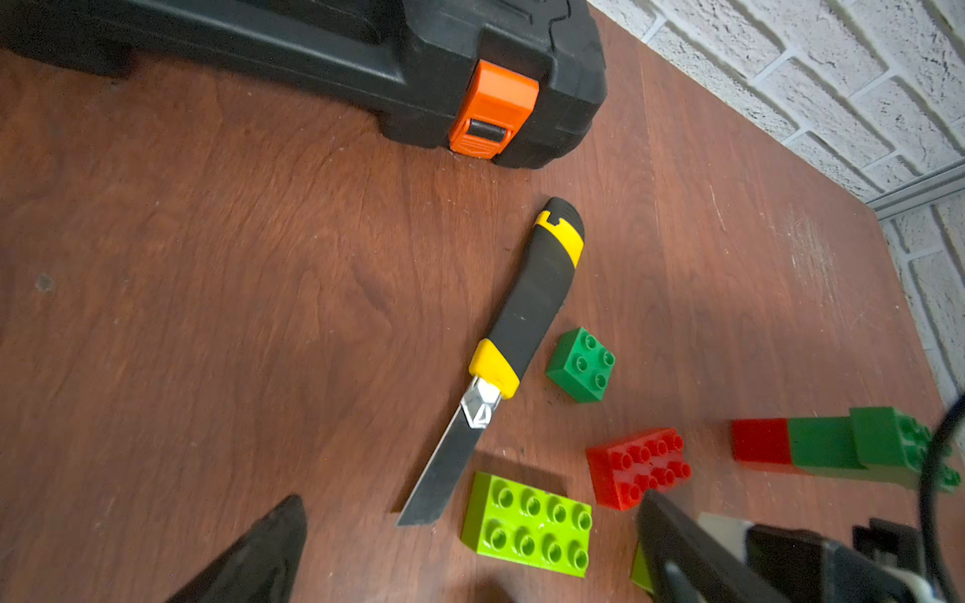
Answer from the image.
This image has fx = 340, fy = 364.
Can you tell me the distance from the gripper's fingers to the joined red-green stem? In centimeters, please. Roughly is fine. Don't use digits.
twenty-seven centimetres
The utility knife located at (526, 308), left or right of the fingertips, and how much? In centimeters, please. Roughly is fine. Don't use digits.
three centimetres to the right
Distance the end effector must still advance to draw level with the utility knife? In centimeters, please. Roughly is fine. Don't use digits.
twelve centimetres
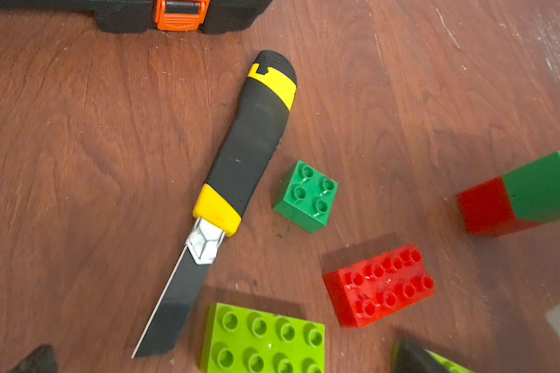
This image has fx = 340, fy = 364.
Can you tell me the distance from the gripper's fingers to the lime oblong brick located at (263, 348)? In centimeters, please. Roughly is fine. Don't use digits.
nine centimetres
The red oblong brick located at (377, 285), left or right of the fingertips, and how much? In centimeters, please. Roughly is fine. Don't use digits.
nine centimetres to the right
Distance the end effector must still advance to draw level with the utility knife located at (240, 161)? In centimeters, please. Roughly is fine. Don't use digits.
thirteen centimetres
